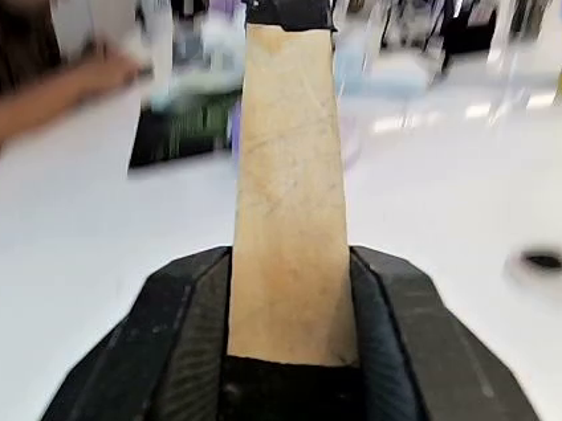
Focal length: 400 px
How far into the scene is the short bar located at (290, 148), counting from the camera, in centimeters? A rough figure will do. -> 11 cm.
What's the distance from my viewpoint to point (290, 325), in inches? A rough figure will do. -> 3 in.
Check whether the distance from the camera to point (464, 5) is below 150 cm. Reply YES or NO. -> YES.
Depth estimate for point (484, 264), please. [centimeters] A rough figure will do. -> 28 cm.
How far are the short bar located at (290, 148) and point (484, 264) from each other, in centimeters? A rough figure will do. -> 23 cm.
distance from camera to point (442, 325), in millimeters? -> 61 mm.
